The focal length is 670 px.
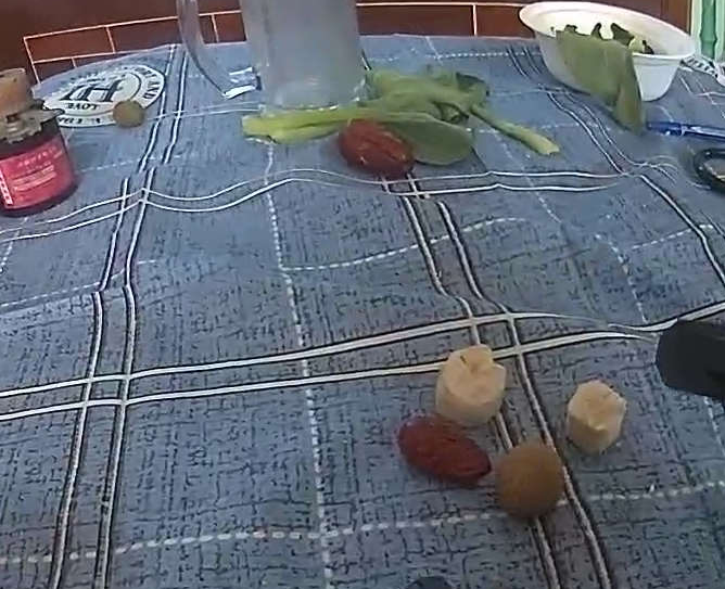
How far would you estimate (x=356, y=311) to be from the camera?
28.5 centimetres

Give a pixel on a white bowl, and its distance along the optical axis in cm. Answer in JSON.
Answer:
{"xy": [661, 76], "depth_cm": 47.7}

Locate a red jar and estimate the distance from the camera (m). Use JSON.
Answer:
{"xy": [21, 162], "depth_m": 0.364}

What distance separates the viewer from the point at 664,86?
49.2cm

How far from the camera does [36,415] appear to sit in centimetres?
23.7

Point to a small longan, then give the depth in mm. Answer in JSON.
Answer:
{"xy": [129, 112], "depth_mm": 480}

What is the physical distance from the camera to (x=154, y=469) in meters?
0.22

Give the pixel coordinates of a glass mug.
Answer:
(300,3)

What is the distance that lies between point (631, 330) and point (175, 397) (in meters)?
0.19

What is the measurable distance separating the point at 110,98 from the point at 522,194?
34.5cm

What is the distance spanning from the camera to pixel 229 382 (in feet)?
0.83

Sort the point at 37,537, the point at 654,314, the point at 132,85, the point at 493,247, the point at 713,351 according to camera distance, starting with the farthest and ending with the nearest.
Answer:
the point at 132,85, the point at 493,247, the point at 654,314, the point at 37,537, the point at 713,351

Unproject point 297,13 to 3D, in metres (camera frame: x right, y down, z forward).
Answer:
(-0.032, -0.185, 0.414)

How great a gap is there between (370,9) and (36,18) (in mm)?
580

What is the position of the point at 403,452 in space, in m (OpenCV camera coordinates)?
(0.014, 0.051, 0.217)

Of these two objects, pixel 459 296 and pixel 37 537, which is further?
pixel 459 296

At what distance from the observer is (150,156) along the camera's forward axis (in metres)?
0.43

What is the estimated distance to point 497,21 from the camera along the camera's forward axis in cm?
92.1

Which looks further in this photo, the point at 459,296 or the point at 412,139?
the point at 412,139

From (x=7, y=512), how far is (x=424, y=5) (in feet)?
2.95

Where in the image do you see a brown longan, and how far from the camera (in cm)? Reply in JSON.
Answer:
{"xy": [532, 478], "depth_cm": 19.8}

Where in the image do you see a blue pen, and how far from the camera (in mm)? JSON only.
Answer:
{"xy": [711, 132], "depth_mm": 449}

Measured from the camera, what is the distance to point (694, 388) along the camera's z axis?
163 mm
